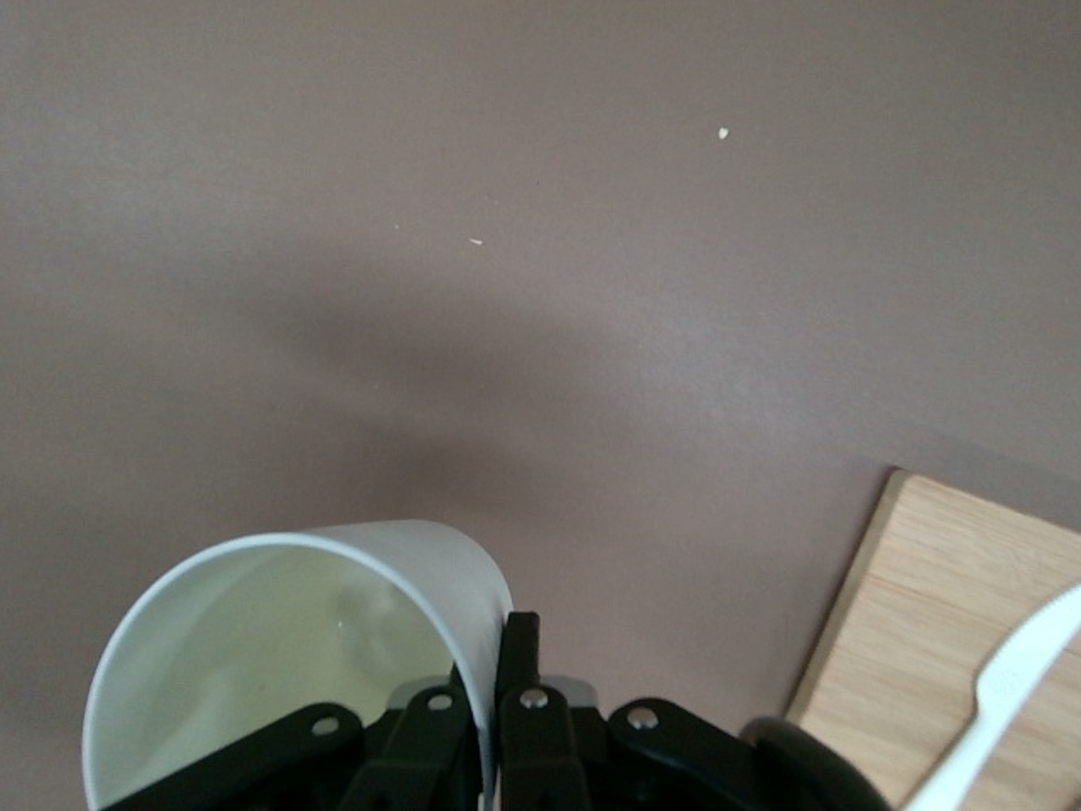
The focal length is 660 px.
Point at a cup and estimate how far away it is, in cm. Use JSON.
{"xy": [264, 625], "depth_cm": 17.1}
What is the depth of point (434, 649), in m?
0.204
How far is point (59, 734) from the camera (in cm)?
34.4
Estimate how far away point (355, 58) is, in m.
0.310
